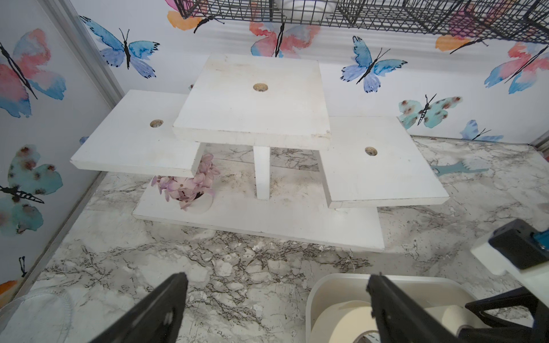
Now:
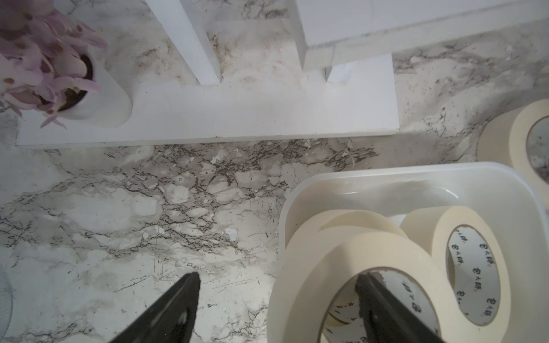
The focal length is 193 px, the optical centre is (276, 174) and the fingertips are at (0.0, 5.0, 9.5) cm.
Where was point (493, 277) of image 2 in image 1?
out of view
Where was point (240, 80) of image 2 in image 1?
[281, 199]
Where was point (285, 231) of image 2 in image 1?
[311, 316]
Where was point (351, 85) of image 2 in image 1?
[351, 214]
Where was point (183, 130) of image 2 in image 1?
[240, 223]
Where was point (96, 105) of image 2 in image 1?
[201, 200]
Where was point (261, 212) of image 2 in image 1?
[283, 295]
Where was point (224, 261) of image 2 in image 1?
[248, 335]
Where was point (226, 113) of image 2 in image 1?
[269, 218]
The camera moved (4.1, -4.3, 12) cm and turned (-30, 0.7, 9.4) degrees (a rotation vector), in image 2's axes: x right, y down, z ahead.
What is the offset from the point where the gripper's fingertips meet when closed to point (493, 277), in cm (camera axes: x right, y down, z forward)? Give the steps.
Match in image 1: out of view, so can't triangulate
Depth by eye ≈ 18.7 cm
Right of the camera ≈ 21.1 cm
Down from the camera ≈ 9.4 cm
Offset = (right, down, depth) - fingertips = (21.1, 9.4, 18.7) - (0.0, 5.0, 9.5) = (21.1, 4.4, 9.2) cm
Between the fingers? no
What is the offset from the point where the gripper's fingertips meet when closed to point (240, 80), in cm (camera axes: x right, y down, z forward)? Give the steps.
Match in image 1: (281, 199)
Lens distortion: small
Corrected for the turn = (281, 199) rotated by (30, -0.7, -9.4) degrees = (274, 93)
Shift in x = 274 - 240 = 34 px
Pixels from centre = 274 - 276 = -2 px
Depth = (focal length · move right - pixels from centre · move ahead) / shift = (193 · 4.1 - (-2) · 12) / 34 = (791.3 - (-24)) / 34 = 815.3 / 34 = 24.0 cm
Right of the camera ≈ -4.5 cm
Down from the camera ≈ -11.0 cm
Offset = (right, down, depth) - fingertips = (-4.5, -11.0, 24.0) - (0.0, 5.0, 9.5) = (-4.5, -16.0, 14.5) cm
Between the fingers? no
